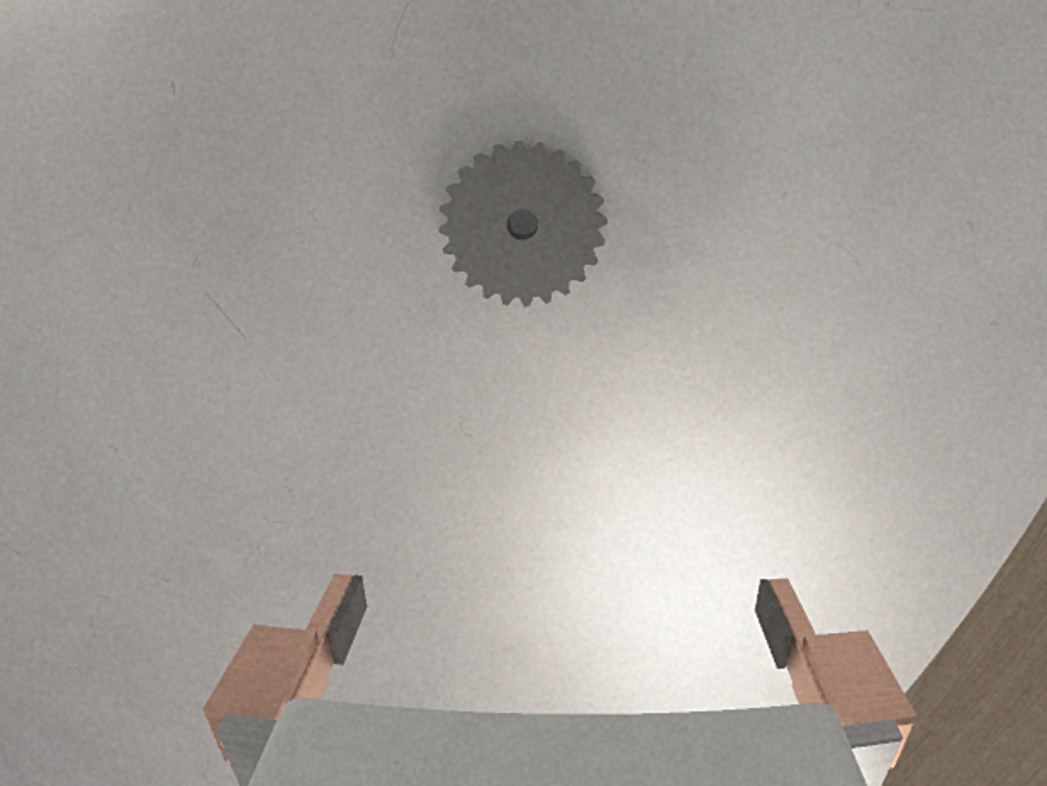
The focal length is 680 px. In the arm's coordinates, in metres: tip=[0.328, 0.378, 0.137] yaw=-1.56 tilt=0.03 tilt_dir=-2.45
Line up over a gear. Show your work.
Gear: pixel (521, 253)
Spot straight below the gripper: (557, 460)
Offset right in the picture ~ -0.011 m
Offset up in the picture ~ 0.074 m
Picture right, in the arm's axes = (cos(yaw), sin(yaw)) = (cos(-1.56), sin(-1.56)) = (0.011, -1.000)
Picture up, in the arm's axes = (-sin(yaw), cos(yaw)) = (1.000, 0.011)
Move = offset right * picture right + offset up * picture up = -0.011 * (0.011, -1.000) + 0.074 * (1.000, 0.011) = (0.074, 0.012) m
Goal = tip + move = (0.328, 0.378) + (0.074, 0.012) = (0.402, 0.390) m
Length of the move = sqrt(0.074**2 + 0.012**2) = 0.075 m
Lined up before moving (within 0.02 m)? 0.075 >= 0.02, so no
